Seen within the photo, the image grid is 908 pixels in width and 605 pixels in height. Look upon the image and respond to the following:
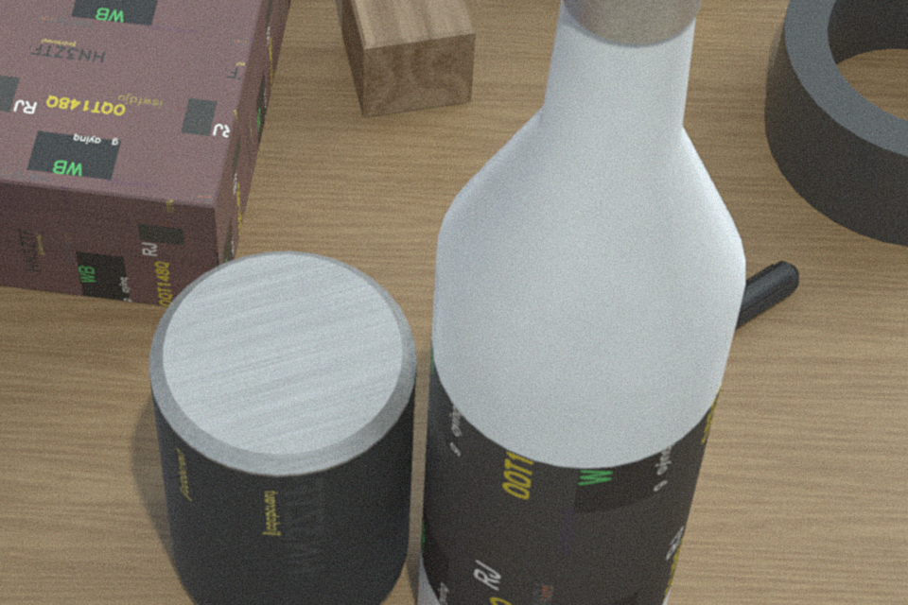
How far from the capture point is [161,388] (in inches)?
24.97

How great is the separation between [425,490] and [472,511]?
41mm

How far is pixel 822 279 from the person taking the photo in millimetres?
796

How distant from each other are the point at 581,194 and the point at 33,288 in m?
0.312

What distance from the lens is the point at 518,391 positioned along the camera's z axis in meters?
0.556

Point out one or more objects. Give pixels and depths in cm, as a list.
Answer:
- block (409,53): 80.4 cm

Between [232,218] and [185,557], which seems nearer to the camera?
[185,557]

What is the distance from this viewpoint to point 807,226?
0.809 meters

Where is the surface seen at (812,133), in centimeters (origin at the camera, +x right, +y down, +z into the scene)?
(12.2, -5.7, 78.9)

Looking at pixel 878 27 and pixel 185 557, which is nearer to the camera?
pixel 185 557

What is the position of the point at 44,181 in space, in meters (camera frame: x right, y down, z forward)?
(-0.129, -0.038, 0.732)

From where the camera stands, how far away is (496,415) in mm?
570

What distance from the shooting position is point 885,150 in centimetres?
76.9

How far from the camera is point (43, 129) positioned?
74.4 centimetres

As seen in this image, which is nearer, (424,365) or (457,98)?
(424,365)

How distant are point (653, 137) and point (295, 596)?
0.232m

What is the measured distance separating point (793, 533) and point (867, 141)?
134 mm

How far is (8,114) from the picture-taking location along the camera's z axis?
747mm
